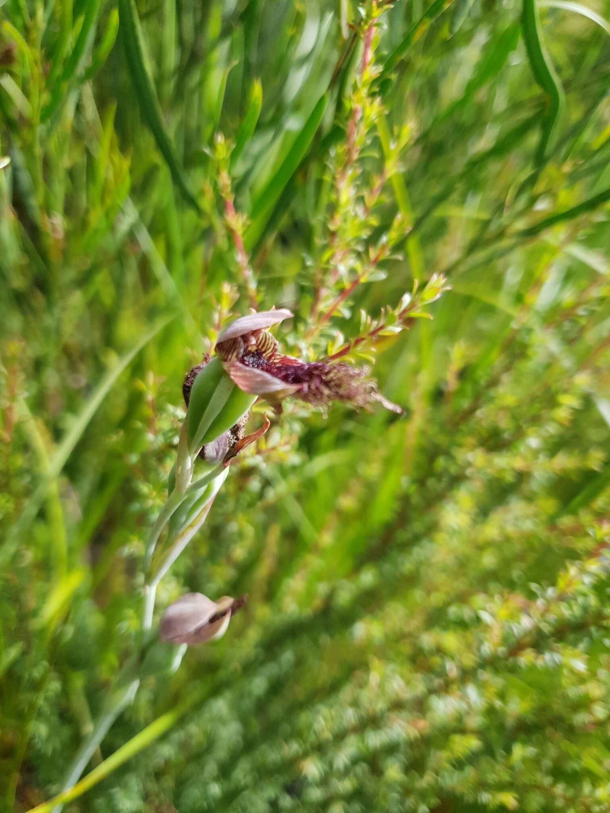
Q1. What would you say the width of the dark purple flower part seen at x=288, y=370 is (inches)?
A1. 0.6 inches

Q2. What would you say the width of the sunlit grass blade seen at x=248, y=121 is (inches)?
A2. 0.1 inches

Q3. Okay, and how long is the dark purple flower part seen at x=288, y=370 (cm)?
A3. 3.3 centimetres

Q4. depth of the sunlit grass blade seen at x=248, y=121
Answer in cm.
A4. 13.5 centimetres

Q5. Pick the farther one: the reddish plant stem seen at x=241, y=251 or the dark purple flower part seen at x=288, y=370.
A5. the reddish plant stem

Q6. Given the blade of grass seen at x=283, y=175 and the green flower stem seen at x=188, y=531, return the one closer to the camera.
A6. the green flower stem

